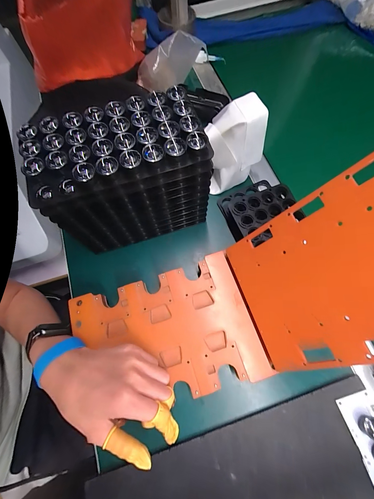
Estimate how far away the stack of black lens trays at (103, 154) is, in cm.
30.2
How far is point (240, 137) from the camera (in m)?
0.32
